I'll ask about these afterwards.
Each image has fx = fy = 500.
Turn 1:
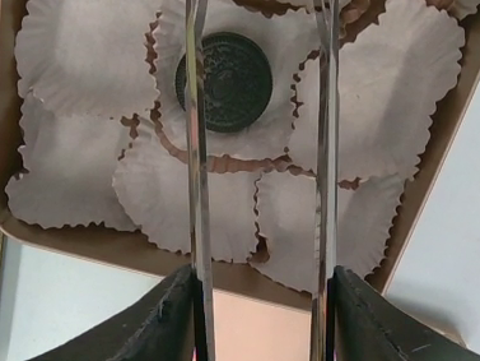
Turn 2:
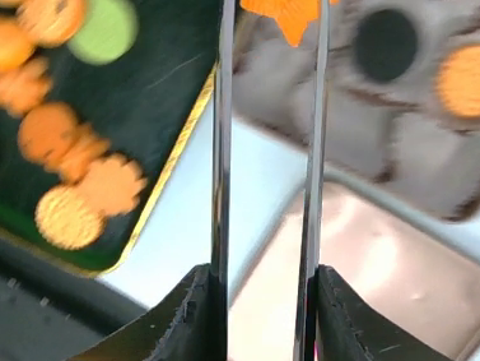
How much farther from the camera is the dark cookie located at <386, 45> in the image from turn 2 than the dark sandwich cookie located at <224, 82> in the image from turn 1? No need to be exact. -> 0.09 m
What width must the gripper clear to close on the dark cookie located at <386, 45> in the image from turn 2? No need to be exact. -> approx. 0.04 m
